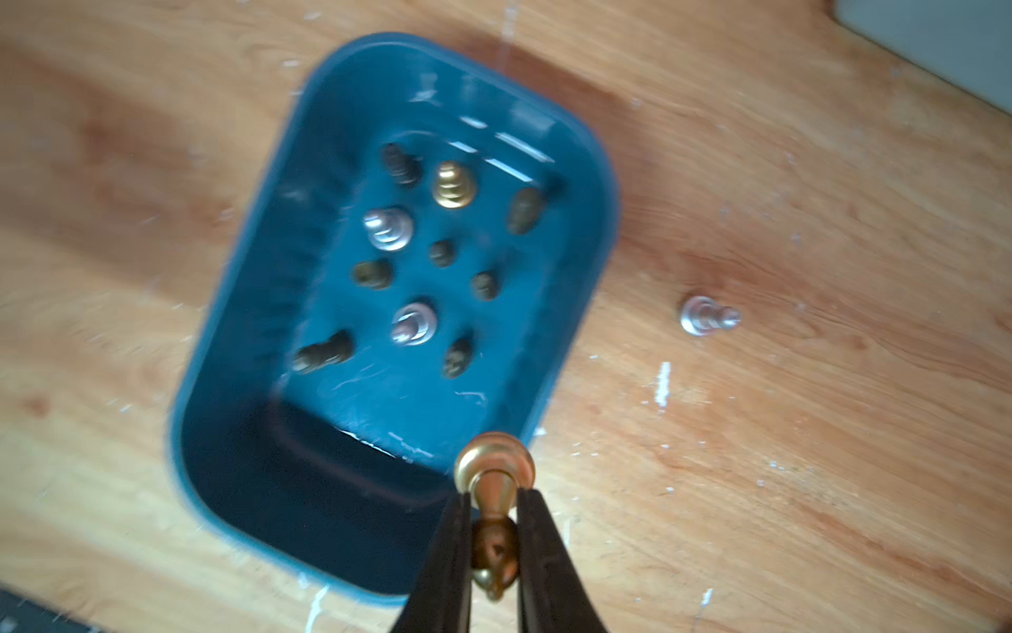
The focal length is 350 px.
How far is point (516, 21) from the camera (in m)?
0.234
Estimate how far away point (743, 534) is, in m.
0.244
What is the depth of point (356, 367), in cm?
23.6
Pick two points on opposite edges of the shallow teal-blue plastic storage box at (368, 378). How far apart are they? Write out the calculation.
True size ~ 24.6 cm
Edge pixels: (289, 568), (497, 74)
Apparent size = sqrt((497 - 289)**2 + (568 - 74)**2) = 536 px
